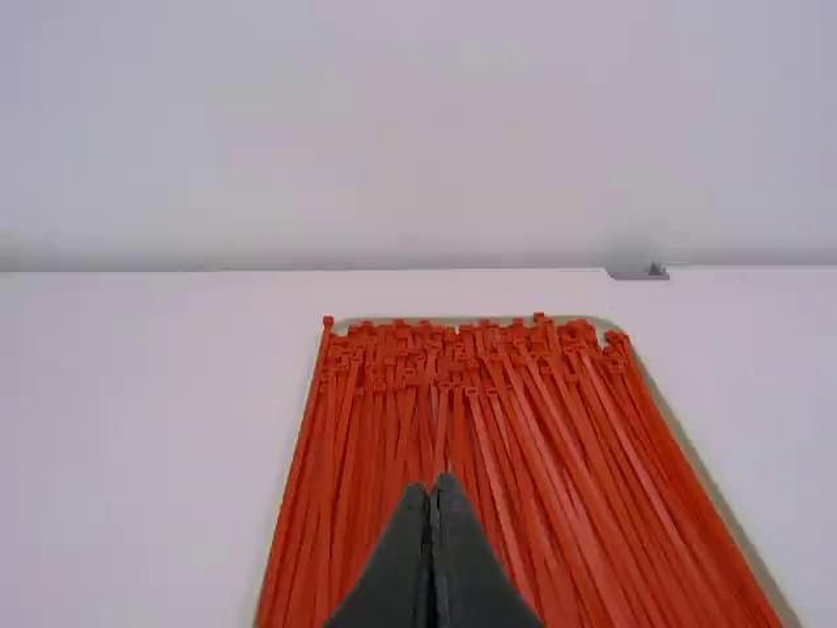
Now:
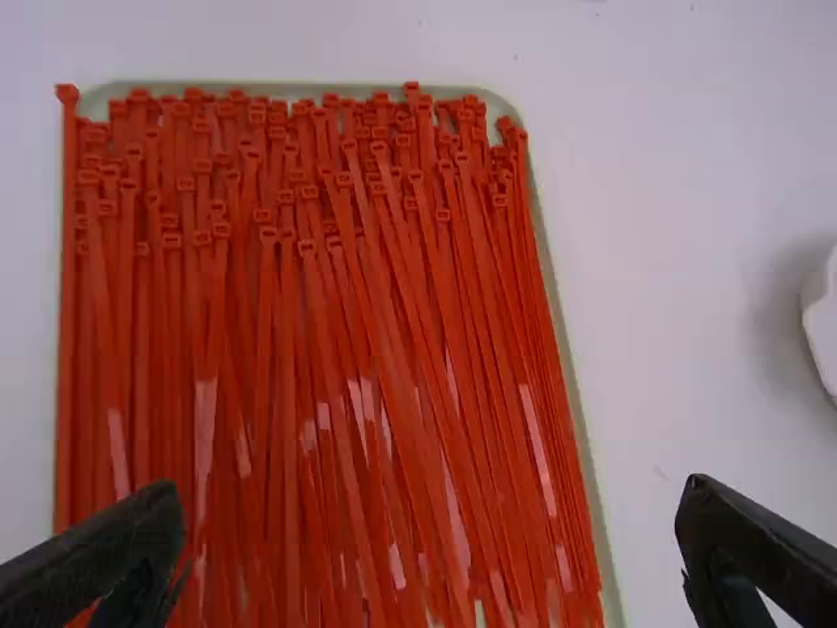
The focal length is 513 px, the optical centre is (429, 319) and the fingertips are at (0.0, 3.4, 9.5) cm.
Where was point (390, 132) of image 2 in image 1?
[526, 339]
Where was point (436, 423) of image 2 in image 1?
[581, 497]
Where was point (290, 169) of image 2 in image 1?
[459, 355]
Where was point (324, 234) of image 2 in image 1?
[484, 387]
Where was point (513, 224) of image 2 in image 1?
[628, 382]
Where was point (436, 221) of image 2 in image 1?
[566, 381]
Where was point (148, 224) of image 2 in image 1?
[365, 379]
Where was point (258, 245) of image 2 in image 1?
[437, 392]
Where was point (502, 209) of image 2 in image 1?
[618, 374]
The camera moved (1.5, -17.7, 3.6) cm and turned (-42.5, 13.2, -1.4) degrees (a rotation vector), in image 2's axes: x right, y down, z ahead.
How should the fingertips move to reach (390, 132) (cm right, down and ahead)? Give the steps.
Same point in image 1: (526, 339)
Lens distortion: small
With the camera's turn undone = (526, 339) rotated by (42.5, -13.2, 1.4) degrees = (416, -111)
Parallax in y = -111 - 132 = -243 px
Pixels from centre = -111 - 319 = -430 px
Depth = (focal length × move down - pixels from centre × move ahead) / parallax = (513 × (-17.7) - (-430) × 3.6) / (-243) = (-9080.1 - (-1548)) / (-243) = -7532.1 / (-243) = 31.0 cm
Right of the camera = (x - centre x) × depth / focal length = (390 - 429) × 31.0 / 513 = -2.4 cm
Down from the camera = (y - centre y) × depth / focal length = (132 - 319) × 31.0 / 513 = -11.3 cm
From the fingertips = (right, down, depth) - fingertips = (-2.4, -11.3, 31.0) - (0.0, 3.4, 9.5) = (-2.4, -14.7, 21.5) cm
Would closing now pinch that exact spot? no
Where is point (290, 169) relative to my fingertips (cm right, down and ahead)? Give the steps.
Same point in image 1: (459, 355)
Lens distortion: small
With the camera's turn undone = (459, 355) rotated by (42.5, -13.2, 1.4) degrees = (330, -95)
Parallax in y = -95 - 169 = -264 px
Pixels from centre = -95 - 319 = -414 px
Depth = (focal length × move down - pixels from centre × move ahead) / parallax = (513 × (-17.7) - (-414) × 3.6) / (-264) = (-9080.1 - (-1490.4)) / (-264) = -7589.7 / (-264) = 28.7 cm
Right of the camera = (x - centre x) × depth / focal length = (290 - 429) × 28.7 / 513 = -7.8 cm
Down from the camera = (y - centre y) × depth / focal length = (169 - 319) × 28.7 / 513 = -8.4 cm
From the fingertips = (right, down, depth) - fingertips = (-7.8, -8.4, 28.7) - (0.0, 3.4, 9.5) = (-7.8, -11.8, 19.2) cm
Would closing now pinch that exact spot? no
